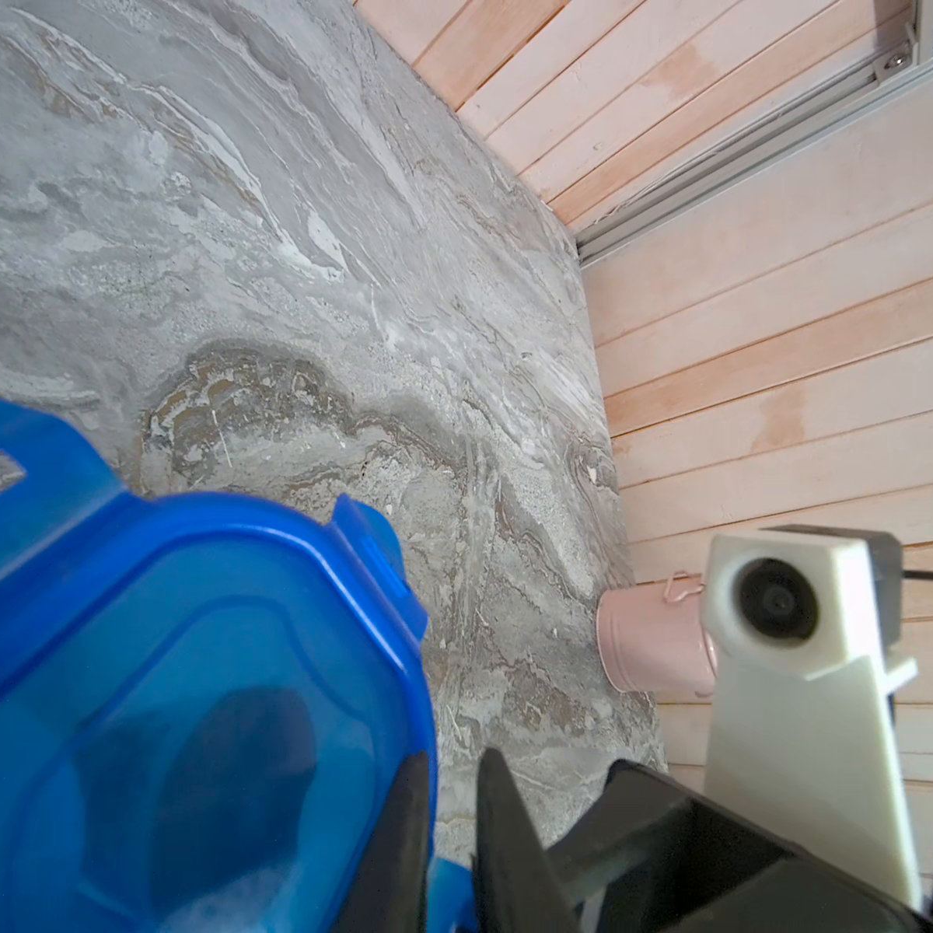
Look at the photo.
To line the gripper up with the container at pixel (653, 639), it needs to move 17 cm to the right.
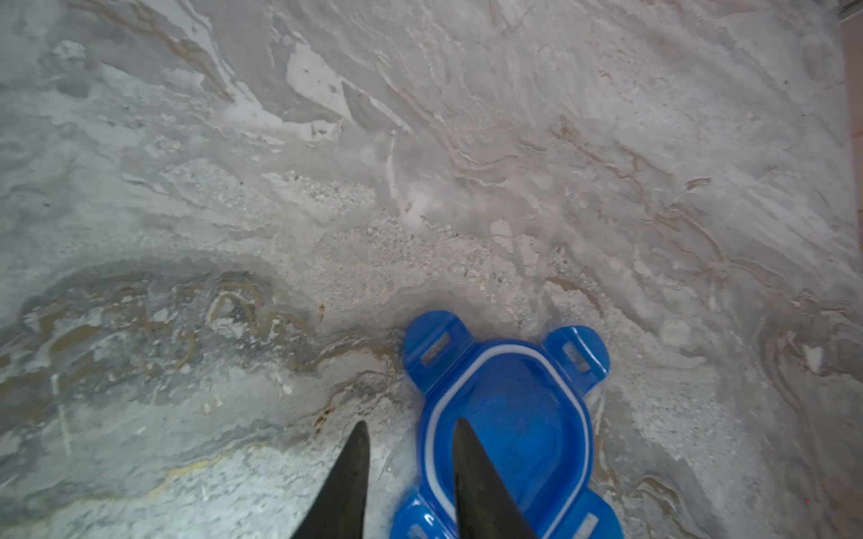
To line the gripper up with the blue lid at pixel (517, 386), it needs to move 5 cm to the right.
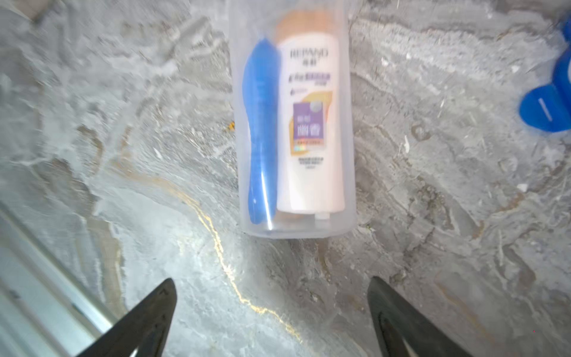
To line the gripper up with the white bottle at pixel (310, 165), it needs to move 2 cm to the right.
